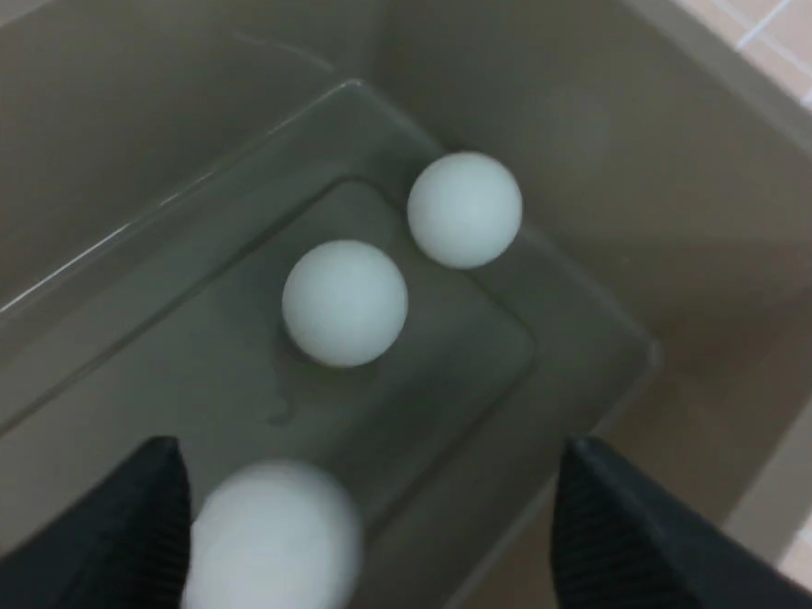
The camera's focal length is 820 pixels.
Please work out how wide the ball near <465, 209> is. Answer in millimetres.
40
